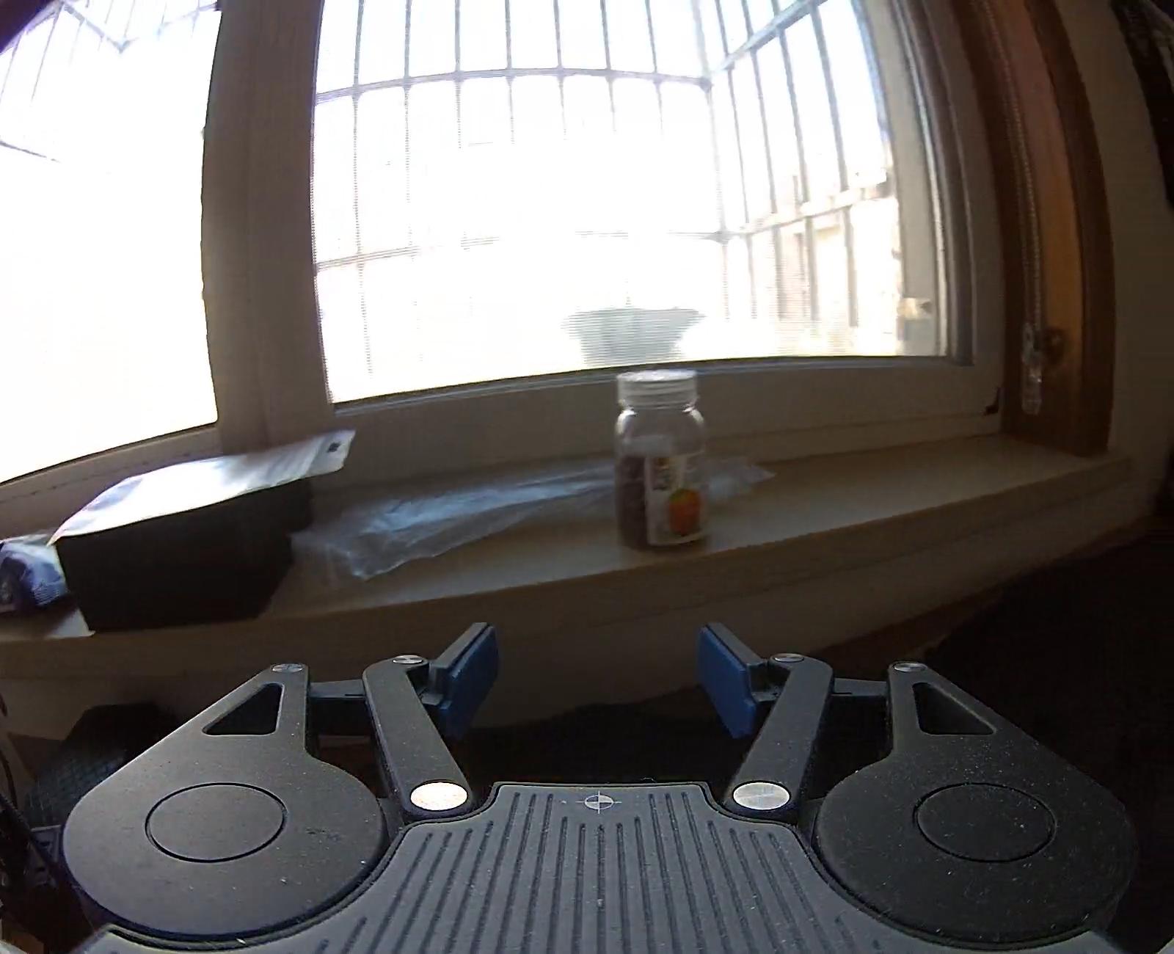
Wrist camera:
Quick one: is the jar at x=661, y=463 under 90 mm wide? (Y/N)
Y.
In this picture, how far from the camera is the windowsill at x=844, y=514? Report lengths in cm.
About 29.6 cm.
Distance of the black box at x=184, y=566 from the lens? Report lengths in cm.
About 20.8 cm.
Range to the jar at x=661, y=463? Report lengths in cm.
About 26.5 cm.
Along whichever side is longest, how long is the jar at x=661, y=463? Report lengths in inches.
About 3.4 in.
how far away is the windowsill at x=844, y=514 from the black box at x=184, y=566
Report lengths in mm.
About 355 mm.
